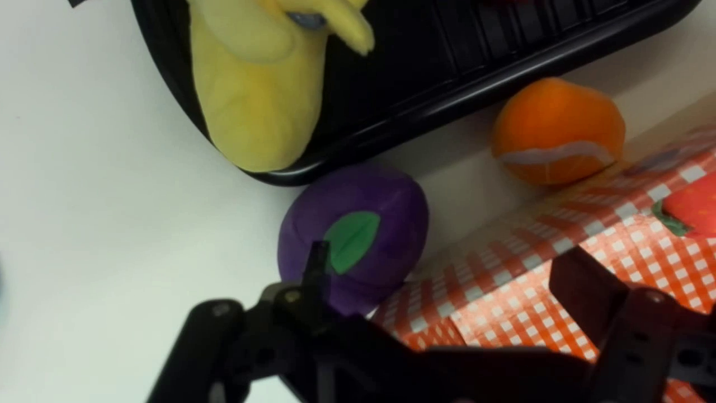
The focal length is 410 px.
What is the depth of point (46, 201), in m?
0.241
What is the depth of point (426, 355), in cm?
9.5
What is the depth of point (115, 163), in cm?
23.4
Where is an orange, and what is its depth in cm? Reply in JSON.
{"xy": [559, 131], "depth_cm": 17.0}
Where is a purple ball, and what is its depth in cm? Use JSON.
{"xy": [358, 224], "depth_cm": 17.6}
